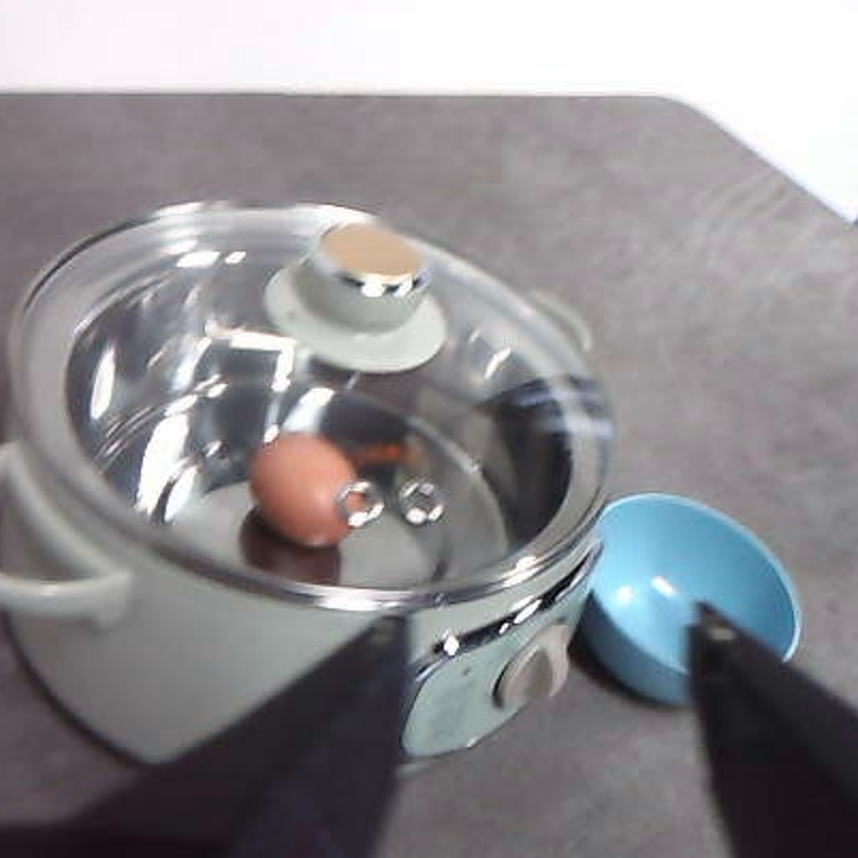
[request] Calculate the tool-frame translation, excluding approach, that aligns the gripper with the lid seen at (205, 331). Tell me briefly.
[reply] Move 15.3 centimetres left and 3.3 centimetres down.
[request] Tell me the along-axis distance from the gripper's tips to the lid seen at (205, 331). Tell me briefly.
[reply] 30.5 centimetres ahead.
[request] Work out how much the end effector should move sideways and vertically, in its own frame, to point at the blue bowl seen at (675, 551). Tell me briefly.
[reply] It's 6.9 centimetres right and 17.5 centimetres down.
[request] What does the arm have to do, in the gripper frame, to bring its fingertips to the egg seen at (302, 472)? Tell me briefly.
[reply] Move 10.8 centimetres left, 8.8 centimetres down and 27.3 centimetres forward.
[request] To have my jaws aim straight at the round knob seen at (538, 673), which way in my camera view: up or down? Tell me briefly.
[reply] Down, in the image.
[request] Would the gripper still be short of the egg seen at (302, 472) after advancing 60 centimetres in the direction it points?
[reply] Nope
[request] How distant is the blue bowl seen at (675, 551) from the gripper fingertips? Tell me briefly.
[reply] Distance is 41.3 centimetres.
